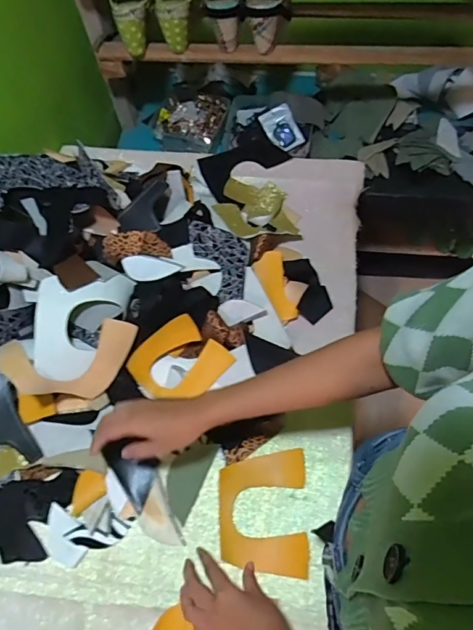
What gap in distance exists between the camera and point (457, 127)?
1.038 meters

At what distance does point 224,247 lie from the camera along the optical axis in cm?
73.0

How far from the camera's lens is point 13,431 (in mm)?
661

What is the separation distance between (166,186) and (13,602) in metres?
0.631

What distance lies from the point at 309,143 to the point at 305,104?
0.118m

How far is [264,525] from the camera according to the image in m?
0.611

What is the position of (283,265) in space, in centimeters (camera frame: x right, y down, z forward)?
(7.8, -8.2, 74.9)

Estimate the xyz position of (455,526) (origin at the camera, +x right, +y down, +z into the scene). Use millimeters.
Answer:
(117, 113, 241)

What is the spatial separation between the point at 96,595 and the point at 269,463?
275 mm

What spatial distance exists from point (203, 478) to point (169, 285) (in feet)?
0.960

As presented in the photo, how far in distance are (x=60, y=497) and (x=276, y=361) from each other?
0.360 metres

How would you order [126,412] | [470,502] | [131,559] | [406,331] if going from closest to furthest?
[470,502] → [406,331] → [126,412] → [131,559]

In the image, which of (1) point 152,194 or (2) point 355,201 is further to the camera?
(2) point 355,201

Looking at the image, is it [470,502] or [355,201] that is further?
[355,201]

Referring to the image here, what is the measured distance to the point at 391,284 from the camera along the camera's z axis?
1.569 metres

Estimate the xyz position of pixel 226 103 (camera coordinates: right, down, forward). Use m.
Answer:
(-0.023, -0.512, 1.088)

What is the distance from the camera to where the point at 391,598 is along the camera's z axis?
0.859 feet

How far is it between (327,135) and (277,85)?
295mm

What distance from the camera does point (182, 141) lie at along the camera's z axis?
3.457ft

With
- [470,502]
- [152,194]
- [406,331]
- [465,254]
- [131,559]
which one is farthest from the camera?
[465,254]

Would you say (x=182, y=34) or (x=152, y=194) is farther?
(x=182, y=34)

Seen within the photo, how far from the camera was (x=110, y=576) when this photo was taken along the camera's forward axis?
1.968 feet

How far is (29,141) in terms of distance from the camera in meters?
0.825
